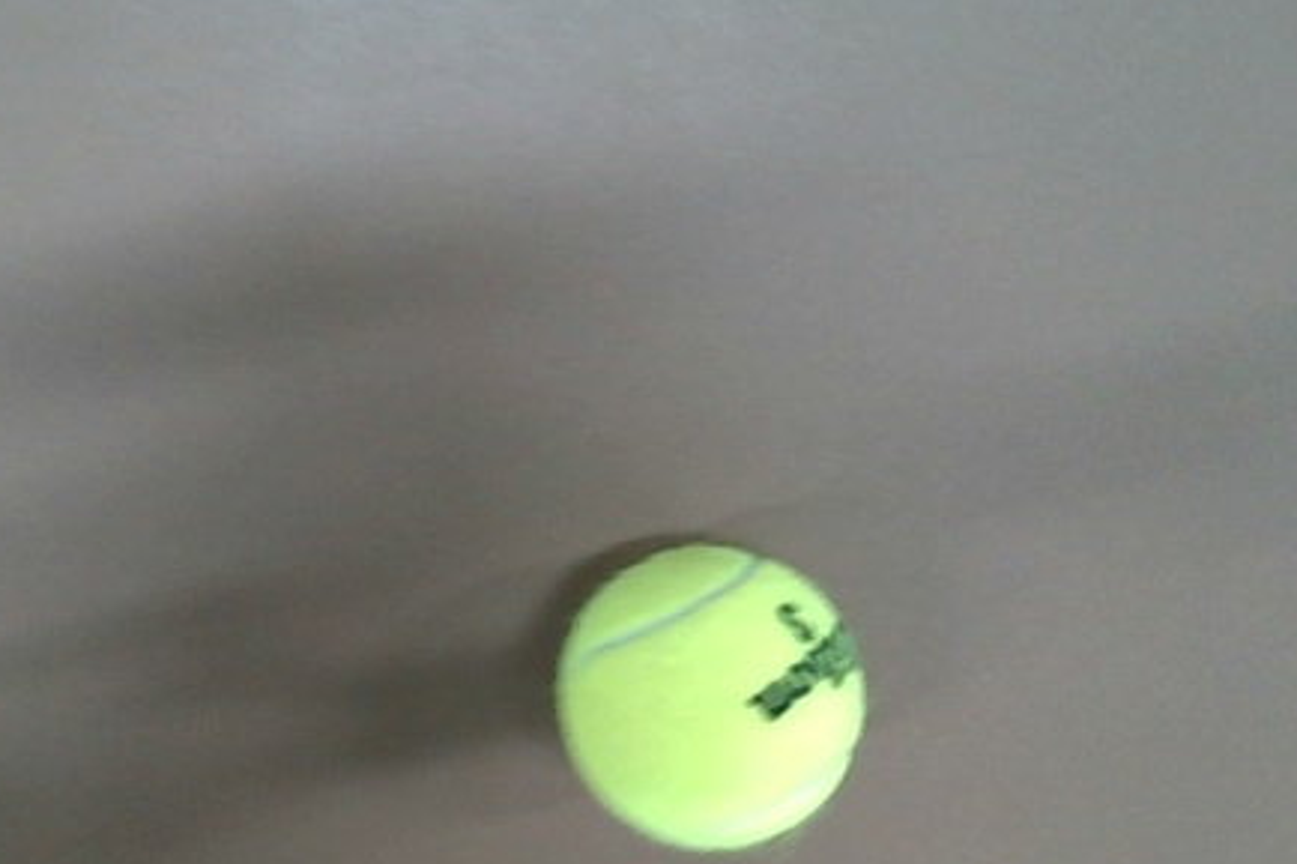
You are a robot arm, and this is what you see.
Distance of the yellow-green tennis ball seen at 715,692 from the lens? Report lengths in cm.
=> 25
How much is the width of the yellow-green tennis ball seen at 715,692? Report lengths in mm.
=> 71
